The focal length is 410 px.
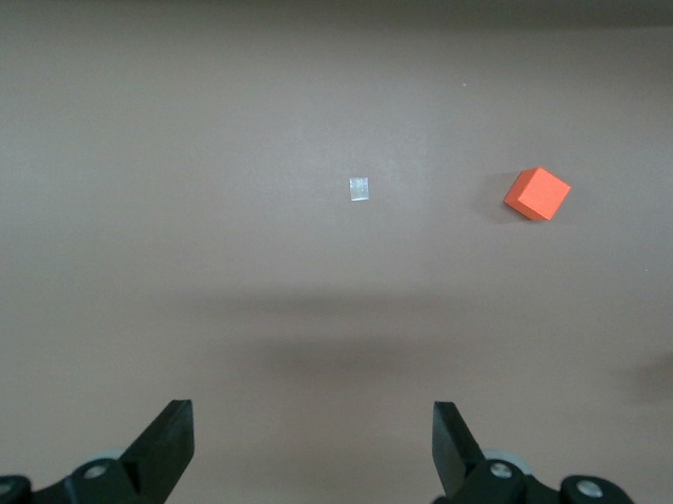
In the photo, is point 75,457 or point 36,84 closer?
point 36,84

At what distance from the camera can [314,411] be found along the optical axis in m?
0.582

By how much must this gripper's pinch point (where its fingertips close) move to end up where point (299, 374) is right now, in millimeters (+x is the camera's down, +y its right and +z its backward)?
(105, -47, -413)

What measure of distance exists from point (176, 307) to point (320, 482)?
329 millimetres

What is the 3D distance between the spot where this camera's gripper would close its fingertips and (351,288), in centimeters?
40.3

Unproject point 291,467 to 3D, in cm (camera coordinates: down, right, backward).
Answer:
(30.8, -7.0, -59.1)

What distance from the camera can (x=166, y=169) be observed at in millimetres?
553

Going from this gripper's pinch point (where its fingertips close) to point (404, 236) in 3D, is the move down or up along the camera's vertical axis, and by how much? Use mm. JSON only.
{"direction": "up", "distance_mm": 89}

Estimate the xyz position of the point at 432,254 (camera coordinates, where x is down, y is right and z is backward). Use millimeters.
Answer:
(-3, 128, -560)

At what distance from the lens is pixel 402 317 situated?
1.865 feet

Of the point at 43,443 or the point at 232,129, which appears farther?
the point at 43,443

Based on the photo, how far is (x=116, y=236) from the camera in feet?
1.845

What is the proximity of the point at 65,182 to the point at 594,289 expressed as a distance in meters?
0.746

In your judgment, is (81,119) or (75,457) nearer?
(81,119)

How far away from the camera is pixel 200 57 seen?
53.9 cm

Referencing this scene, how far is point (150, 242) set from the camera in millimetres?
563

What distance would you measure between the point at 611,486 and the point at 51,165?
67.4 cm

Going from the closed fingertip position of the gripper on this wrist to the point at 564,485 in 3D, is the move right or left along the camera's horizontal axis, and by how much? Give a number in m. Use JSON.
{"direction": "right", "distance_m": 0.066}

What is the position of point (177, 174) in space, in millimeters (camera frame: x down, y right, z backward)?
(-112, -222, -554)

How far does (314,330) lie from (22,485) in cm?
47.8

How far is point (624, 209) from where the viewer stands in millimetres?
552

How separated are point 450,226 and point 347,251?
0.145m

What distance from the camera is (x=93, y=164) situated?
55.3cm

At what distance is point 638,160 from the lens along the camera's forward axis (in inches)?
21.47

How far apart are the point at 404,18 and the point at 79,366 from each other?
661 mm
